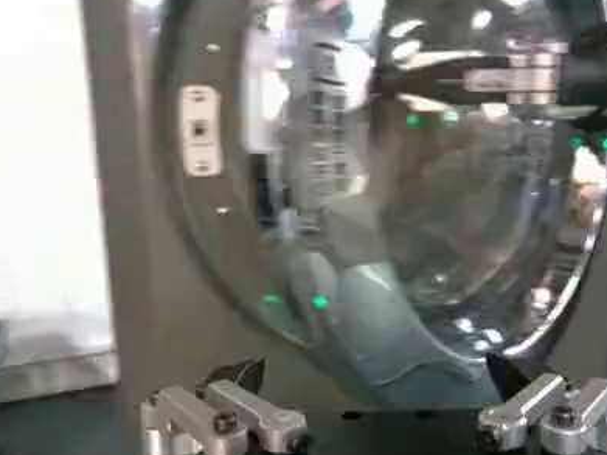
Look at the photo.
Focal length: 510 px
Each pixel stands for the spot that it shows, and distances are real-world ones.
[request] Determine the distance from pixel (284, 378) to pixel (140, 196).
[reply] Estimated: 239 millimeters.
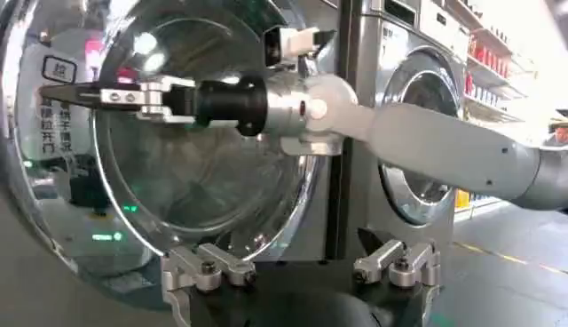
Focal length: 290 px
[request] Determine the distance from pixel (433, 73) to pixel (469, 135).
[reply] Estimated: 718 millimeters.
